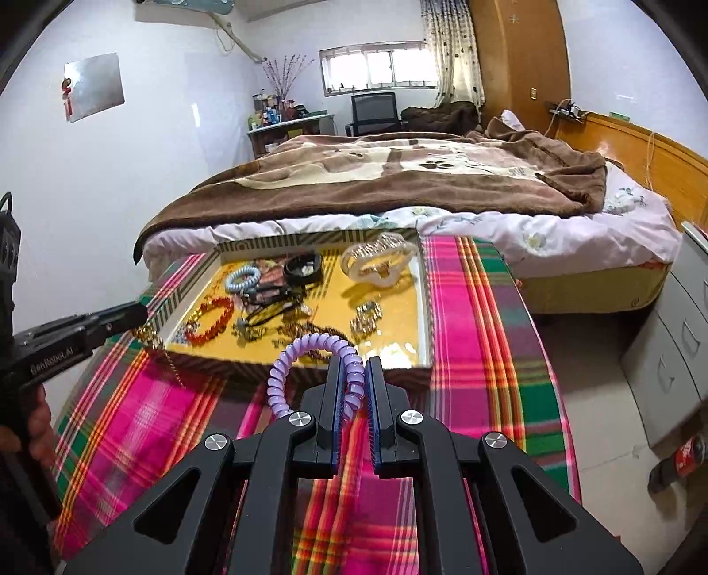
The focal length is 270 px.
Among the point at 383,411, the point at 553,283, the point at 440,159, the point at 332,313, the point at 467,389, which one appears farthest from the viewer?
the point at 440,159

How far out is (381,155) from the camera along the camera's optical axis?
107.3 centimetres

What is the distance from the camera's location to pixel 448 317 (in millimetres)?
274

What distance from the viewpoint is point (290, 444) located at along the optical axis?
0.068m

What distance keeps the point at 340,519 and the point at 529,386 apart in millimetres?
187

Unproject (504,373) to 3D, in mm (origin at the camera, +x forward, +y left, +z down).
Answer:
(210, -136, 68)

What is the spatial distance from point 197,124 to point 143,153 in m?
0.595

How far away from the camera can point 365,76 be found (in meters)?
2.072

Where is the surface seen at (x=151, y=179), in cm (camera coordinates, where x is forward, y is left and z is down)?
(119.9, 121.1, -70.8)

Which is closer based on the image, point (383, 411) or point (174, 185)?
point (383, 411)

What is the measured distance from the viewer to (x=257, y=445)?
0.230 ft

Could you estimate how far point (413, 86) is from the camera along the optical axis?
6.654 feet

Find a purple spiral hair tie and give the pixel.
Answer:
(308, 346)

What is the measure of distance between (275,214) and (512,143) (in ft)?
4.505

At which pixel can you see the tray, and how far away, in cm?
(427, 305), 25.5 cm

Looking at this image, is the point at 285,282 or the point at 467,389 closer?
the point at 467,389

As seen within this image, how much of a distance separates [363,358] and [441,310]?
0.101 meters

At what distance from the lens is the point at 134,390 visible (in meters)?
0.236

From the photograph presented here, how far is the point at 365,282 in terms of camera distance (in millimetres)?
314
